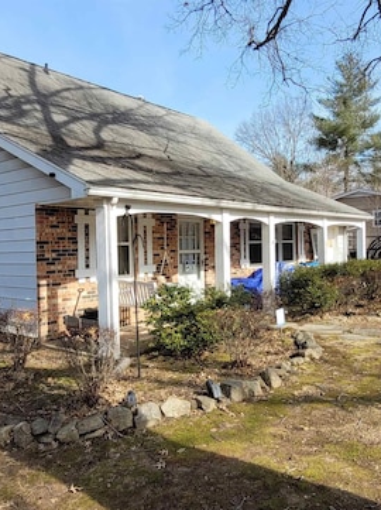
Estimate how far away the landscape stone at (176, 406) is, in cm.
482.8
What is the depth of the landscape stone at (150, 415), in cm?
460.9
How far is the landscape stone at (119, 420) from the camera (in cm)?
448.8
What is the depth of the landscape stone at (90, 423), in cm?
441.8
